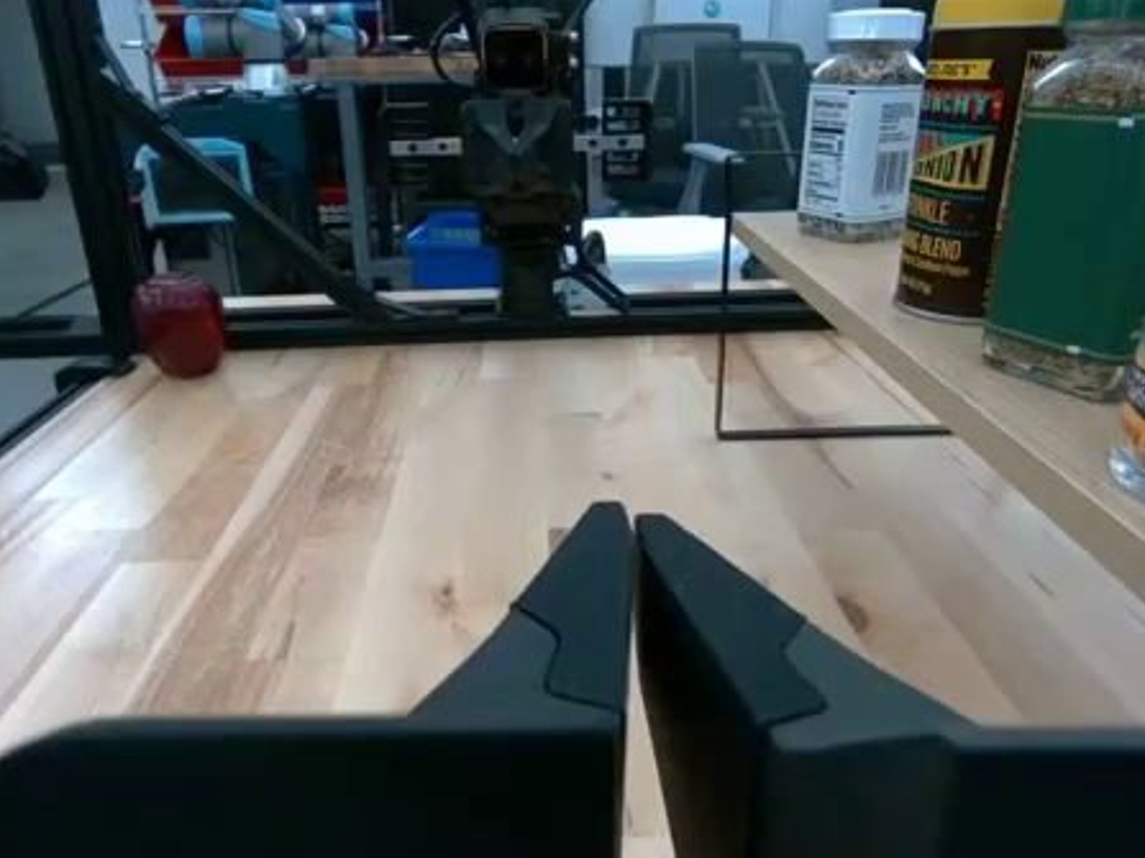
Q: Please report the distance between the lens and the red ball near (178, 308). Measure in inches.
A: 26.1 inches
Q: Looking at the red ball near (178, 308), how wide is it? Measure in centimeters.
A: 6.6 centimeters
